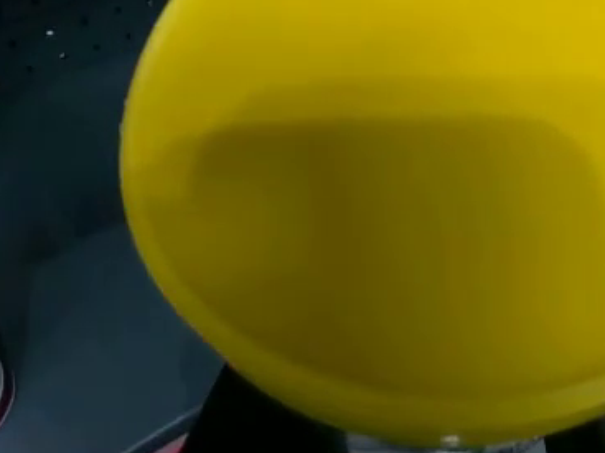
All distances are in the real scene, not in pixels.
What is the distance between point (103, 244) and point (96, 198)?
0.039m

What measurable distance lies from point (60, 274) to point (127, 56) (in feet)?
0.650

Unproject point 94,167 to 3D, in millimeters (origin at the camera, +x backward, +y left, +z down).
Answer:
(-414, 146, -43)

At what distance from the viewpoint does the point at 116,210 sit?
392 millimetres

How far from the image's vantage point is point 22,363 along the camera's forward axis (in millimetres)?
337

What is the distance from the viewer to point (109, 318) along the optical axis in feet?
1.142

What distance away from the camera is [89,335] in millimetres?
343

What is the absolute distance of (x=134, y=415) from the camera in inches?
12.38

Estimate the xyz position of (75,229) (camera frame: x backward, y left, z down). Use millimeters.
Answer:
(-385, 148, 2)

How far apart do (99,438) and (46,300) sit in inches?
3.78

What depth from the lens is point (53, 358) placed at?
1.107ft

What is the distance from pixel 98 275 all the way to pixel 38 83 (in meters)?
0.183

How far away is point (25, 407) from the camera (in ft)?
1.060

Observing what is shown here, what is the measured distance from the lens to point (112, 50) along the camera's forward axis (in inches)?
18.17

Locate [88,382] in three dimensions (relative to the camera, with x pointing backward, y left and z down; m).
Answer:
(-0.327, 0.119, 0.089)

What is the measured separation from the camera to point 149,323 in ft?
1.128
